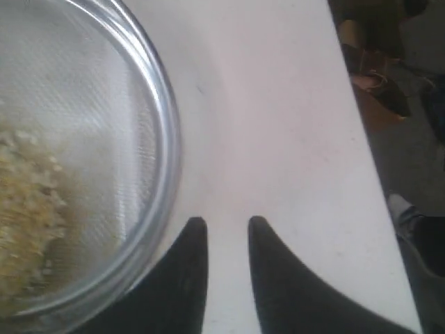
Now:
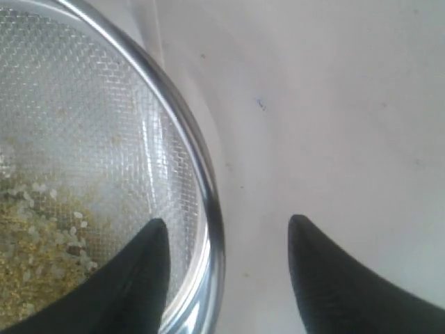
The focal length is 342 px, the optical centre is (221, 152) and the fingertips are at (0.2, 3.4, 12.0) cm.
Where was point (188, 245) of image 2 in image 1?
[145, 194]
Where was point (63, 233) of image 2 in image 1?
[38, 174]
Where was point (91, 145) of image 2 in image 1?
[68, 106]
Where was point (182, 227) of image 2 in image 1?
[140, 176]
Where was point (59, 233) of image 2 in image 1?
[35, 174]
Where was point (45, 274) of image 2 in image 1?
[21, 205]
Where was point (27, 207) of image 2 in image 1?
[9, 150]
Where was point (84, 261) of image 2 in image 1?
[54, 199]
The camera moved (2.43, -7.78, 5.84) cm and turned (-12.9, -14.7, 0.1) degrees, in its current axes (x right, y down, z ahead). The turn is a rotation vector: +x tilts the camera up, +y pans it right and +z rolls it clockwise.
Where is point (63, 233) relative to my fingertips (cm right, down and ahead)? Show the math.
Match in image 1: (38, 174)
Lens distortion: small
With the camera's turn undone = (38, 174) rotated by (12.9, 14.7, -0.1) degrees = (138, 98)
Disparity in y = 98 - 233 = -135 px
Pixels from centre = 98 - 152 = -54 px
Depth = (focal length · move down - pixels from centre · move ahead) / disparity = (342 · (-7.78) - (-54) · 5.84) / (-135) = (-2660.76 - (-315.36)) / (-135) = -2345.4 / (-135) = 17.4 cm
Right of the camera = (x - centre x) · depth / focal length = (63 - 221) · 17.4 / 342 = -8.0 cm
Down from the camera = (y - centre y) · depth / focal length = (233 - 152) · 17.4 / 342 = 4.1 cm
From the fingertips = (right, down, depth) - fingertips = (-8.0, 4.1, 17.4) - (0.2, 3.4, 12.0) = (-8.2, 0.7, 5.4) cm
Between the fingers? no
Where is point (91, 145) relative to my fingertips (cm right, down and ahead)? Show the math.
Match in image 1: (68, 106)
Lens distortion: small
With the camera's turn undone = (68, 106) rotated by (12.9, 14.7, -0.1) degrees = (159, 31)
Disparity in y = 31 - 145 = -114 px
Pixels from centre = 31 - 152 = -121 px
Depth = (focal length · move down - pixels from centre · move ahead) / disparity = (342 · (-7.78) - (-121) · 5.84) / (-114) = (-2660.76 - (-706.64)) / (-114) = -1954.12 / (-114) = 17.1 cm
Right of the camera = (x - centre x) · depth / focal length = (91 - 221) · 17.1 / 342 = -6.5 cm
Down from the camera = (y - centre y) · depth / focal length = (145 - 152) · 17.1 / 342 = -0.4 cm
From the fingertips = (right, down, depth) - fingertips = (-6.5, -0.4, 17.1) - (0.2, 3.4, 12.0) = (-6.7, -3.8, 5.1) cm
Between the fingers? no
